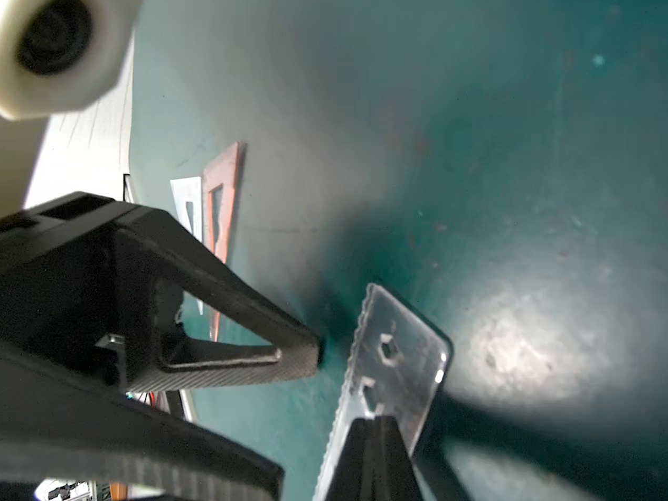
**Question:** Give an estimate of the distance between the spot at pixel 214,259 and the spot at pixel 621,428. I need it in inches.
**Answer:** about 4.7 inches

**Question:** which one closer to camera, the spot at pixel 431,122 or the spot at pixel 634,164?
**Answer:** the spot at pixel 634,164

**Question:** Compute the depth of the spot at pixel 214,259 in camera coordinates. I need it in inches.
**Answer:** about 5.1 inches

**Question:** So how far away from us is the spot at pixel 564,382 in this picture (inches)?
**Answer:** about 2.6 inches

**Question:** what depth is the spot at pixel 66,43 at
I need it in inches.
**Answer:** about 2.7 inches

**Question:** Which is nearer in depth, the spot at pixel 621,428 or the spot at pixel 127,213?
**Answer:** the spot at pixel 621,428

